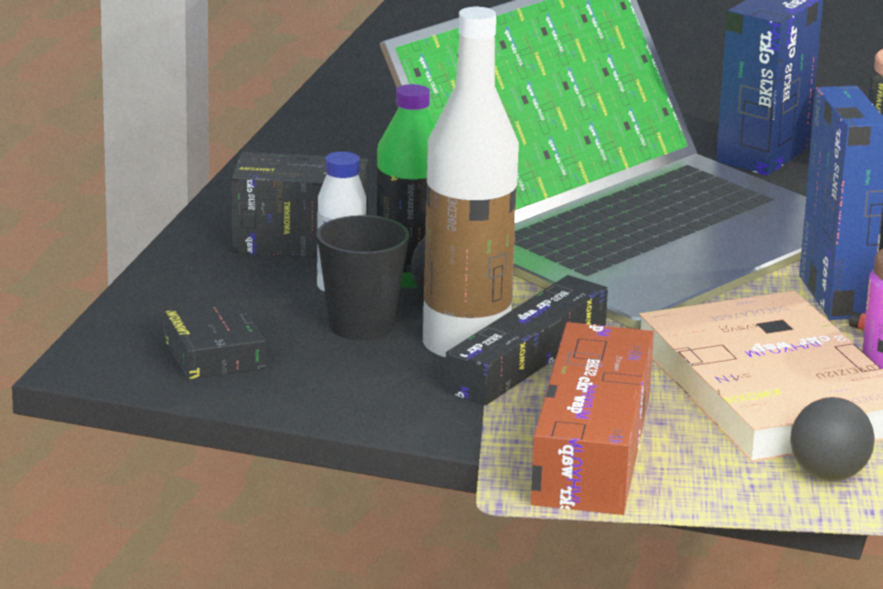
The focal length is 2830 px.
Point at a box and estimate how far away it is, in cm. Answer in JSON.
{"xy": [842, 201], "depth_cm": 246.8}
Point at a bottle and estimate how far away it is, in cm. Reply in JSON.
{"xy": [470, 198], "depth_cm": 236.4}
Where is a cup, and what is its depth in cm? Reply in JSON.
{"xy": [361, 273], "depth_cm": 242.1}
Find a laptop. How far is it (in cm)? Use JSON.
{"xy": [610, 160], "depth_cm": 275.3}
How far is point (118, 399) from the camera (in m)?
2.348
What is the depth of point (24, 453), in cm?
356.2
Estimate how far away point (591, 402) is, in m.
2.231
